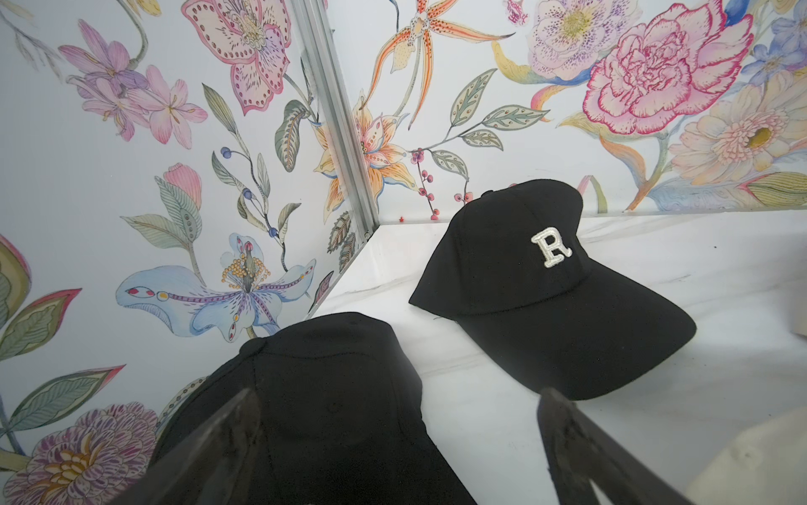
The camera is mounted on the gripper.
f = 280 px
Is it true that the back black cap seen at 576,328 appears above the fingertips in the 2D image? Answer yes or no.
Yes.
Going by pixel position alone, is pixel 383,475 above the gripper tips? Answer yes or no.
No.
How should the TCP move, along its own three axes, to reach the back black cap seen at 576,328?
It's 14.1 centimetres to the right, 6.9 centimetres down and 11.1 centimetres forward in the gripper's frame.
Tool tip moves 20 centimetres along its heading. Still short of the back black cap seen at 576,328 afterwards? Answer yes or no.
no
